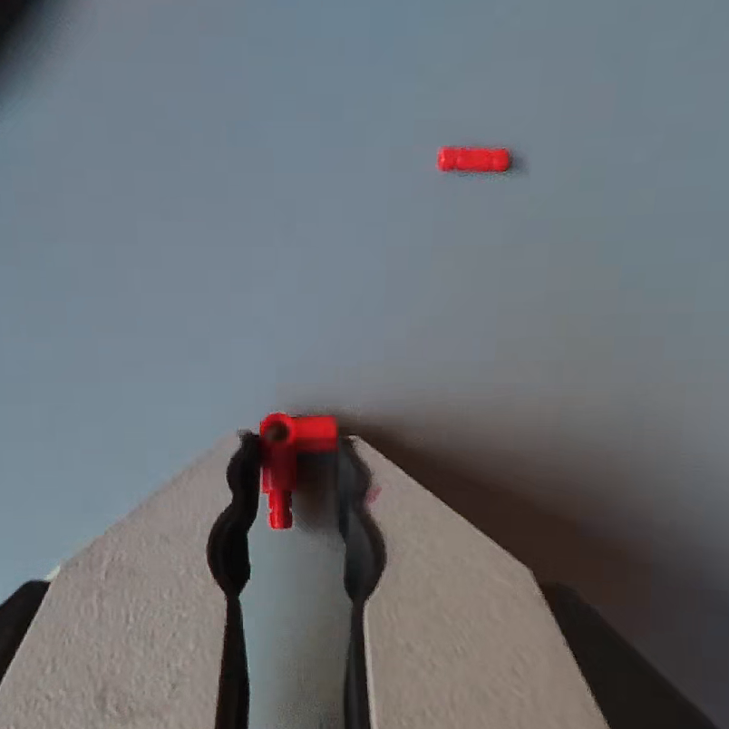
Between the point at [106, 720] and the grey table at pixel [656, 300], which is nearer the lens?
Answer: The point at [106, 720] is nearer the lens.
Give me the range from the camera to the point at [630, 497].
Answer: Depth: 16 cm.
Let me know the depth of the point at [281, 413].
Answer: Around 15 cm.
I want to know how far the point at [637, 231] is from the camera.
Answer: 18 cm, roughly.
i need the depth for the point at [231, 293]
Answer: Maybe 17 cm.
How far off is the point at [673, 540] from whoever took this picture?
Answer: Close to 16 cm.
